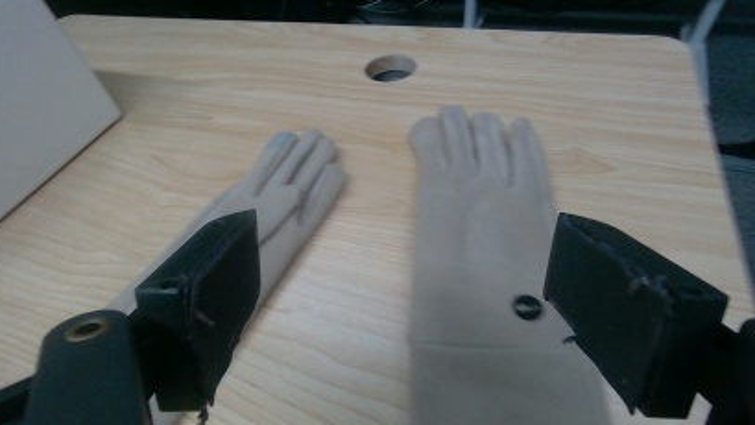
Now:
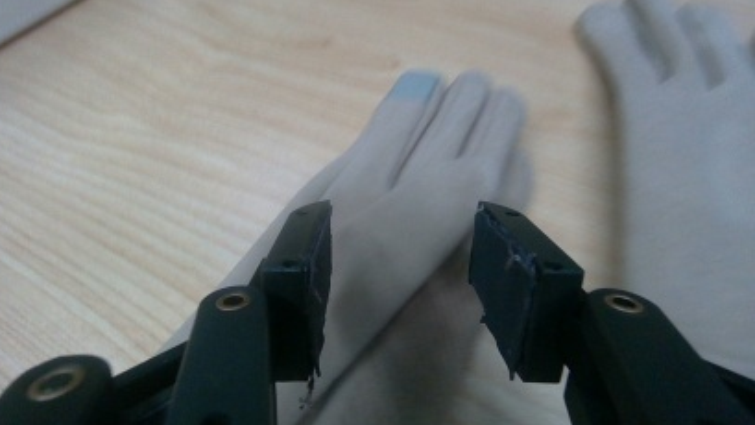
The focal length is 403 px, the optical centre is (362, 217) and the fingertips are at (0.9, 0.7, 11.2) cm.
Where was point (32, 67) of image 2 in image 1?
[34, 225]
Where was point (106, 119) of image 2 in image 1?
[91, 256]
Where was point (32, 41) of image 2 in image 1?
[31, 206]
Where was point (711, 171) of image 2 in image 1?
[466, 233]
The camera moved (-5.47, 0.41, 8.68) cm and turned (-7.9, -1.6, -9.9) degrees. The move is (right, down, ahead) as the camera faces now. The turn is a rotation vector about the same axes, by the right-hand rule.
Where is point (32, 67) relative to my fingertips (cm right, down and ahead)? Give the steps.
In image 1: (34, 225)
Lens distortion: small
Without the rotation = (34, 225) rotated by (7.9, 1.6, 9.9) degrees = (55, 114)
Parallax in y = 114 - 67 = 47 px
Pixels from centre = 114 - 217 = -103 px
Depth = (focal length * move down - pixels from centre * move ahead) / parallax = (403 * 0.41 - (-103) * 8.68) / 47 = (165.23 - (-894.04)) / 47 = 1059.27 / 47 = 22.5 cm
Right of the camera: about -18.7 cm
Down from the camera: about -8.5 cm
Offset = (right, down, depth) - fingertips = (-18.7, -8.5, 22.5) - (0.9, 0.7, 11.2) = (-19.6, -9.2, 11.3) cm
Between the fingers? no
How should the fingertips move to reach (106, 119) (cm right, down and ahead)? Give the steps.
In image 1: (91, 256)
Lens distortion: small
Without the rotation = (91, 256) rotated by (7.9, 1.6, 9.9) degrees = (108, 155)
Parallax in y = 155 - 119 = 36 px
Pixels from centre = 155 - 217 = -62 px
Depth = (focal length * move down - pixels from centre * move ahead) / parallax = (403 * 0.41 - (-62) * 8.68) / 36 = (165.23 - (-538.16)) / 36 = 703.39 / 36 = 19.5 cm
Right of the camera: about -12.6 cm
Down from the camera: about -4.8 cm
Offset = (right, down, depth) - fingertips = (-12.6, -4.8, 19.5) - (0.9, 0.7, 11.2) = (-13.5, -5.5, 8.3) cm
Between the fingers? no
